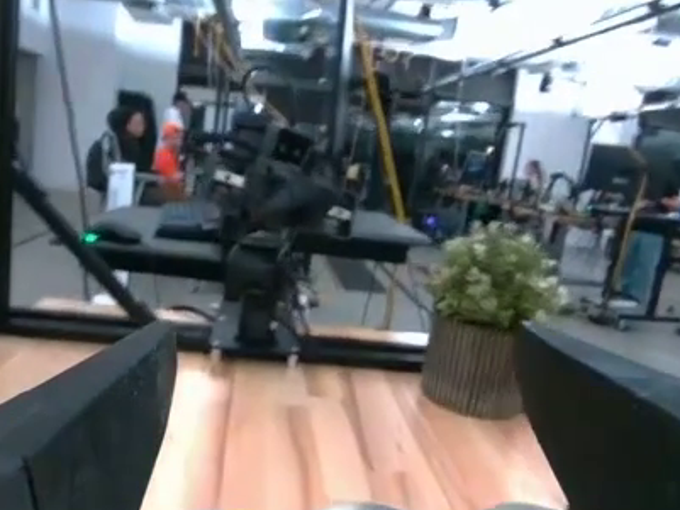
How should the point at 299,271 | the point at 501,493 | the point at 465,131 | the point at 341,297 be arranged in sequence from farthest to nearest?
the point at 465,131, the point at 341,297, the point at 299,271, the point at 501,493

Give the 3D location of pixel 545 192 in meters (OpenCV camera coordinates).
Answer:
(1.945, -0.600, 5.359)

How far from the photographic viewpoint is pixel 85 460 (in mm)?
68

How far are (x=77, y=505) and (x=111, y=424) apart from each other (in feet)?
0.04

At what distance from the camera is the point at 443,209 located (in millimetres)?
5333

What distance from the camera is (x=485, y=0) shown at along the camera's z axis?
473.5cm

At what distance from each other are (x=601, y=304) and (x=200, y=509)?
16.373 ft

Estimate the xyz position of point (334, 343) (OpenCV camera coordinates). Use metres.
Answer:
(-0.009, 0.136, 0.850)

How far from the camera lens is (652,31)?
5.18m

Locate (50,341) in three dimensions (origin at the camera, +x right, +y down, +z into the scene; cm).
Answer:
(-40.0, 11.9, 72.9)

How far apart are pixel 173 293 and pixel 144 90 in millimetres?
4247

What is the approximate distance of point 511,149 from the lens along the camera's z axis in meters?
5.33

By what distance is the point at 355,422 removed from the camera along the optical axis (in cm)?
64.5

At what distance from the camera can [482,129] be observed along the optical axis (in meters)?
5.32

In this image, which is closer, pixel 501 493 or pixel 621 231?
pixel 501 493

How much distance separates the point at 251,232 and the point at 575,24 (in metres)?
5.21

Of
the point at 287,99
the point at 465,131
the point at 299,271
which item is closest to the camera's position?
the point at 299,271

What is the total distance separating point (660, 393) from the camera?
0.252 feet

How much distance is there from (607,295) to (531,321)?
4.71 m

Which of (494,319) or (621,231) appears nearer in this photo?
(494,319)

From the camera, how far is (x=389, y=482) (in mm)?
536

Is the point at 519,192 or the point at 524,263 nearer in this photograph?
the point at 524,263

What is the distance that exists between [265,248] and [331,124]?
0.46 m
